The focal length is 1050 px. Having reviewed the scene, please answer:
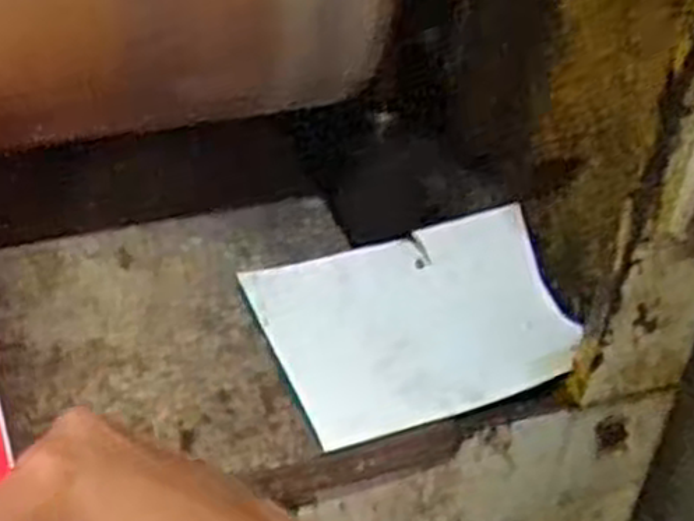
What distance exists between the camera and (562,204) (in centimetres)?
78.4

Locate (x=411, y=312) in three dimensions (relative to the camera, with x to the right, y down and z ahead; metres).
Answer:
(0.043, 0.037, 0.765)

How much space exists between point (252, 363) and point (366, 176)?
197 mm

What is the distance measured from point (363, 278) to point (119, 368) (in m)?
0.193

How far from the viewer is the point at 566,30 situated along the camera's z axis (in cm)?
72.6

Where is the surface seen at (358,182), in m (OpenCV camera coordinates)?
(0.006, -0.061, 0.834)

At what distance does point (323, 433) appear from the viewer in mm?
680

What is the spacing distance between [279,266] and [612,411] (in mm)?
247

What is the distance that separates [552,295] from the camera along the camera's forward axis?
0.814 meters

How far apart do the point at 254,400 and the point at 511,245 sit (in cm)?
23.9

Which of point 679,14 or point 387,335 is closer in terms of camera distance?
point 679,14

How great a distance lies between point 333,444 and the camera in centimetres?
67.7

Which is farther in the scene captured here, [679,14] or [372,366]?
[372,366]

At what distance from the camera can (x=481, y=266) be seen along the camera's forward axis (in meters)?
0.803

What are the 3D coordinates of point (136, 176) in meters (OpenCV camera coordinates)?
(-0.160, -0.063, 0.780)

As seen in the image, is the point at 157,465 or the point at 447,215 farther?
the point at 447,215

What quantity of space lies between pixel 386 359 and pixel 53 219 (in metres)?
0.263

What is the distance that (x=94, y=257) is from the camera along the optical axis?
2.485ft

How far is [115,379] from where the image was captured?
68.3 cm

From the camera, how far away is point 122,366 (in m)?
0.691

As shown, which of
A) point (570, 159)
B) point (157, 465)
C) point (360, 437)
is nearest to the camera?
point (157, 465)

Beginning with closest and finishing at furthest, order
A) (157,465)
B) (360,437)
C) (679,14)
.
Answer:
(157,465)
(679,14)
(360,437)

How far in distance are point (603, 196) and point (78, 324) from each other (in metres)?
0.369
